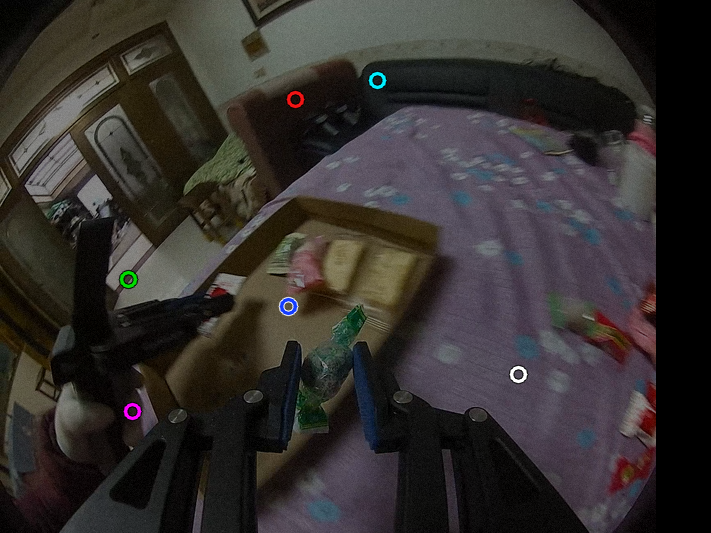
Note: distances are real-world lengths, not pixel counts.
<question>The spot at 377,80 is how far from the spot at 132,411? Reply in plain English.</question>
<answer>It comes to 171.7 centimetres.</answer>
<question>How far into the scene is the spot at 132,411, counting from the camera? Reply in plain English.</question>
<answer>13.9 centimetres from the camera.</answer>
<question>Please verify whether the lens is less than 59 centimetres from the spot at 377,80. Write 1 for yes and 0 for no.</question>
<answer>0</answer>
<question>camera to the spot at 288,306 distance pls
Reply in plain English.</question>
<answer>Looks like 25.2 centimetres.</answer>
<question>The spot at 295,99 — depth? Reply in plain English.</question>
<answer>The spot at 295,99 sits about 110.1 centimetres away.</answer>
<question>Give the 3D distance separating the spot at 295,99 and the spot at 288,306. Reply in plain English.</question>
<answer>Just about 133.4 centimetres.</answer>
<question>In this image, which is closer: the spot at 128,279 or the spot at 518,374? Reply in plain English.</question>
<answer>That would be the spot at 518,374.</answer>
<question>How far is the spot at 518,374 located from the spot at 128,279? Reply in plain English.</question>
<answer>Somewhere around 335.0 centimetres.</answer>
